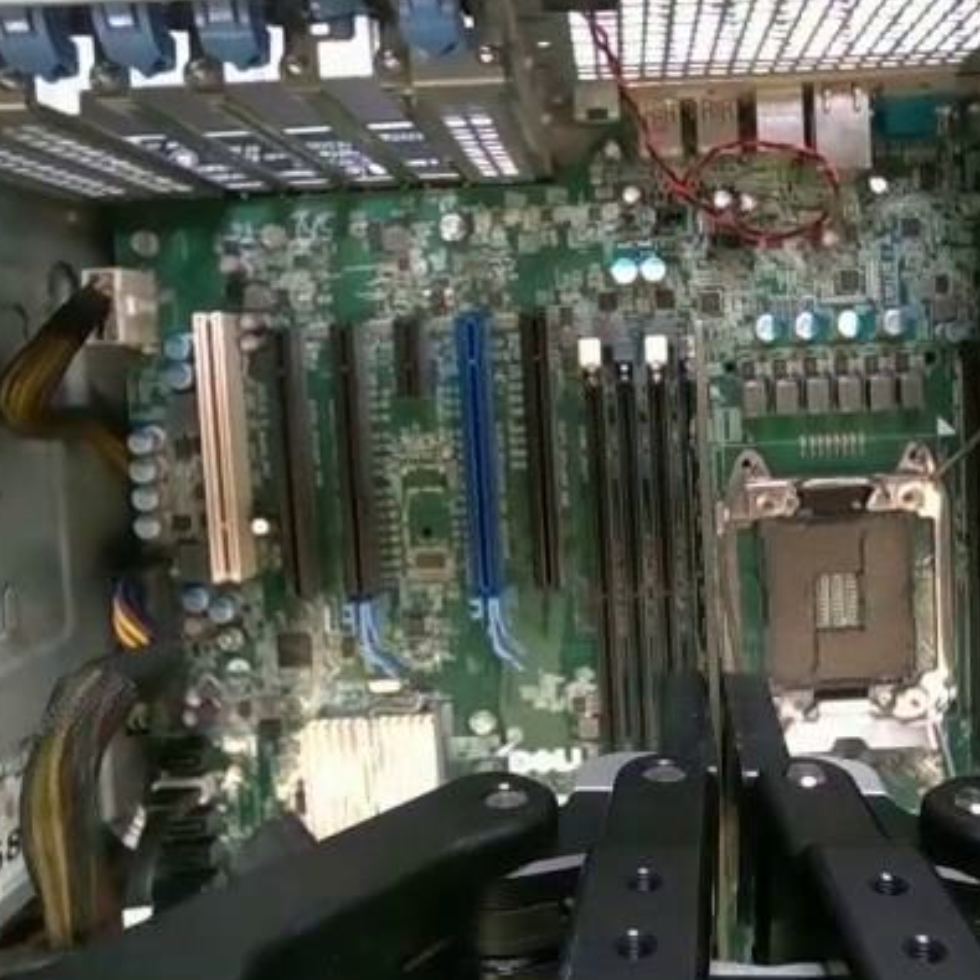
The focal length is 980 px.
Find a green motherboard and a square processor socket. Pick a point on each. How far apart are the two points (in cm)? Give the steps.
Green motherboard: at (507, 393), depth: about 32.6 cm
Square processor socket: at (839, 579), depth: about 32.9 cm
Gap in the image plane: about 12.8 cm
Depth gap = 32.9 - 32.6 = 0.3 cm
Distance = sqrt(gap in the image plane^2 + depth gap^2) = sqrt(12.8^2 + 0.3^2) = 12.8 cm
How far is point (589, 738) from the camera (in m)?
0.333
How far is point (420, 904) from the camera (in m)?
0.091
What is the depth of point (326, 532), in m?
0.328
